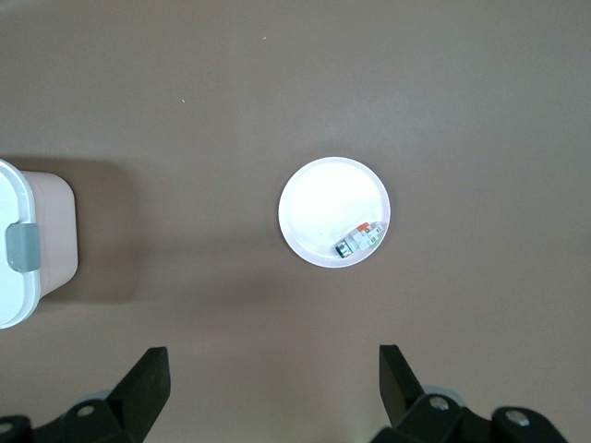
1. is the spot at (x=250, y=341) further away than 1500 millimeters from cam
no
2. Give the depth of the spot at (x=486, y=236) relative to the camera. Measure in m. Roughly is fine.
0.61
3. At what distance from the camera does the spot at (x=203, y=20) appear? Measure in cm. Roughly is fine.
57
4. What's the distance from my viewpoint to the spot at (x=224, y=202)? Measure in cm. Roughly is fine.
61
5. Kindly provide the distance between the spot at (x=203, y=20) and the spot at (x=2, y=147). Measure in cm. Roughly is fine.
41
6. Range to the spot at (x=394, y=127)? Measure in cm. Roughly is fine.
59
